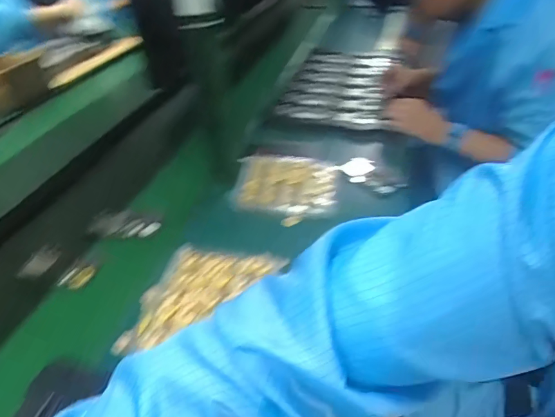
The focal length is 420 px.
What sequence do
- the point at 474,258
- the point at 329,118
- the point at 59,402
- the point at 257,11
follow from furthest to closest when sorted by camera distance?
the point at 257,11 > the point at 329,118 > the point at 59,402 > the point at 474,258

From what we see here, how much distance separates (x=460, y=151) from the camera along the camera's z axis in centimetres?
85.6

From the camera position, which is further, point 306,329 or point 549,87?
point 549,87

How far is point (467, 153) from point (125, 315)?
2.342 ft

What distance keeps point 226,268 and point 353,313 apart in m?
0.323

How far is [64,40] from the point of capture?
1.394 metres

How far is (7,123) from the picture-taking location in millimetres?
1043

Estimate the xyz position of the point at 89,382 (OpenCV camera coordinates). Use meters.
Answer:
(-0.222, 0.206, 0.496)

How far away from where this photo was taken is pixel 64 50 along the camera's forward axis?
139.1 centimetres

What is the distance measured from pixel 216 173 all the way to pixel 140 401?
0.652 metres

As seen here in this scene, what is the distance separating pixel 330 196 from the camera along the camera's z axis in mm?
719

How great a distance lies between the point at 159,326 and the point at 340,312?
30.1cm

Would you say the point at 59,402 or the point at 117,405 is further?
the point at 59,402

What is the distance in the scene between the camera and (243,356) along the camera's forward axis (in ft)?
0.831

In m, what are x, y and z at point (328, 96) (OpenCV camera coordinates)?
(0.131, -0.288, 1.080)

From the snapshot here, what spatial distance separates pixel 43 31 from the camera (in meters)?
1.391

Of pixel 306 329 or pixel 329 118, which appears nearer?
pixel 306 329

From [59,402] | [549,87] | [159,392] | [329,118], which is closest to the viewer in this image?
[159,392]

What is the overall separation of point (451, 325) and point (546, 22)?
65.3cm

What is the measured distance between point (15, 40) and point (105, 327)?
1.163 m

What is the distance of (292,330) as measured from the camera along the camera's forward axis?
0.802ft

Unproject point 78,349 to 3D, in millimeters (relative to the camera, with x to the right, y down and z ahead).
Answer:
(-315, 223, 663)

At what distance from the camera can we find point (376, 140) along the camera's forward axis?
91.5cm
